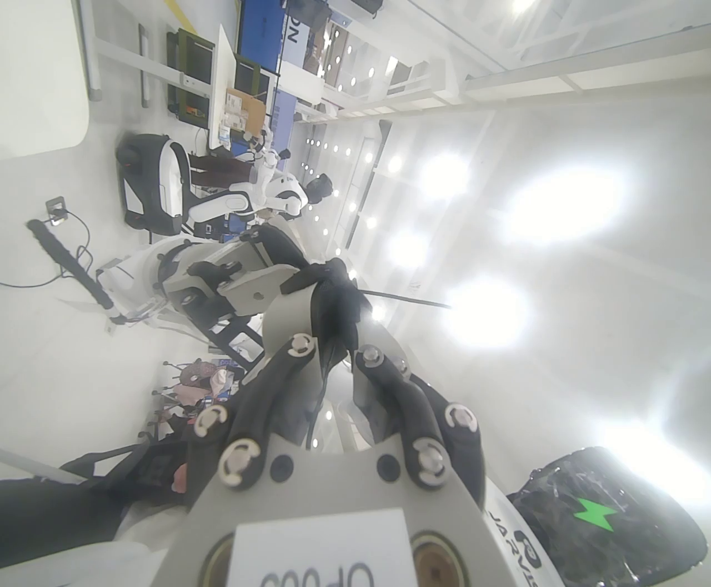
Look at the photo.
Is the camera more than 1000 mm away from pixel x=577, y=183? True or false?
true
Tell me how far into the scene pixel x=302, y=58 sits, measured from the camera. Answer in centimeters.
500.3
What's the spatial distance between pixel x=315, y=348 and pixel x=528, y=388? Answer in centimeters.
406.5
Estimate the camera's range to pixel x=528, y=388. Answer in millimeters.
3153
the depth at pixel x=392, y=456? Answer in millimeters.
66
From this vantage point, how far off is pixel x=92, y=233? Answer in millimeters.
1491
